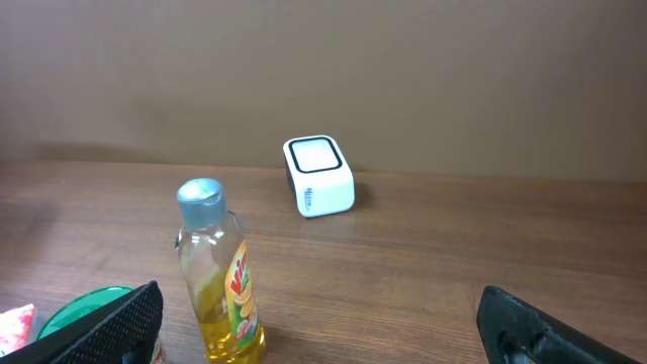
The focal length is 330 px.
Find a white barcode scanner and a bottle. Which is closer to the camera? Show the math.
White barcode scanner: at (319, 175), depth ≈ 48.3 cm
Bottle: at (209, 246), depth ≈ 22.6 cm
Compare the depths: 22.6 < 48.3
Closer: bottle
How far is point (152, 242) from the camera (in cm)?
45.5
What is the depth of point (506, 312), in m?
0.081
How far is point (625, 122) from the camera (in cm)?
50.2
